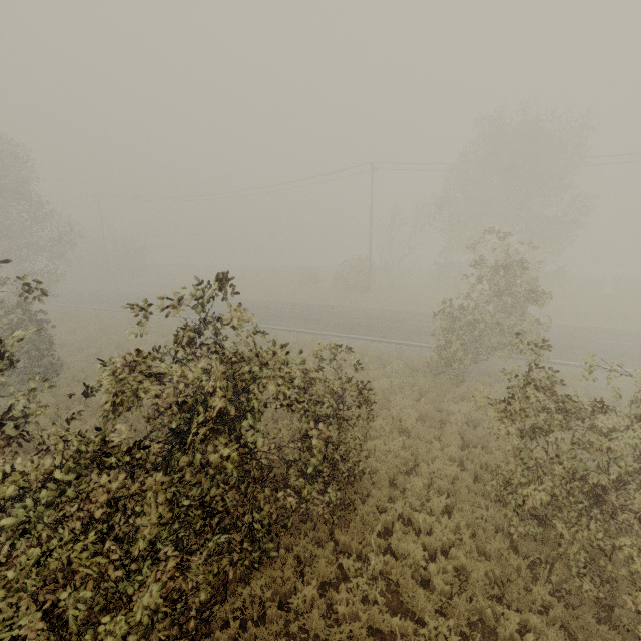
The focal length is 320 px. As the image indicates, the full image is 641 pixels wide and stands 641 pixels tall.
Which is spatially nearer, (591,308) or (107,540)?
(107,540)

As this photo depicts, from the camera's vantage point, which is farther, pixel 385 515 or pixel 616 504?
pixel 385 515

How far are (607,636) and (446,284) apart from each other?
103 feet

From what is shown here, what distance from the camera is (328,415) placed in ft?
24.7

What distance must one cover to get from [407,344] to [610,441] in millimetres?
12673

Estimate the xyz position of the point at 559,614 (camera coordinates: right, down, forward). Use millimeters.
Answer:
(3980, 4898, 5340)

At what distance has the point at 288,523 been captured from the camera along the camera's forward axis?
600cm

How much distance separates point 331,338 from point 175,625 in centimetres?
1623

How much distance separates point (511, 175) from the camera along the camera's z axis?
70.6 feet

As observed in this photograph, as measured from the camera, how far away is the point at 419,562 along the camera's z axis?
6375 millimetres

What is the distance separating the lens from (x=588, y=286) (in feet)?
95.6

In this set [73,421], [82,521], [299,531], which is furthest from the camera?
[73,421]

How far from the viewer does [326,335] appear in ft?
66.7

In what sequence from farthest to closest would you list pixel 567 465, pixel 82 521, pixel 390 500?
1. pixel 390 500
2. pixel 567 465
3. pixel 82 521

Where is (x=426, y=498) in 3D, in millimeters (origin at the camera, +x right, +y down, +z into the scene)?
(2712, 4563, 8227)

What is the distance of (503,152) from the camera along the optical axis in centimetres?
2198

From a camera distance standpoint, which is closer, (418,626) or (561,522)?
(418,626)

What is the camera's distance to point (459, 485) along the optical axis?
26.3 feet

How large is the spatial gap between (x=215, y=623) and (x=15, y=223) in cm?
2765

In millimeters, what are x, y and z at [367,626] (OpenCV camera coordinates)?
(779, 5120, 5363)

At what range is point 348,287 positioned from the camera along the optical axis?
31453mm

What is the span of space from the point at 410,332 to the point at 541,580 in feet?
47.1
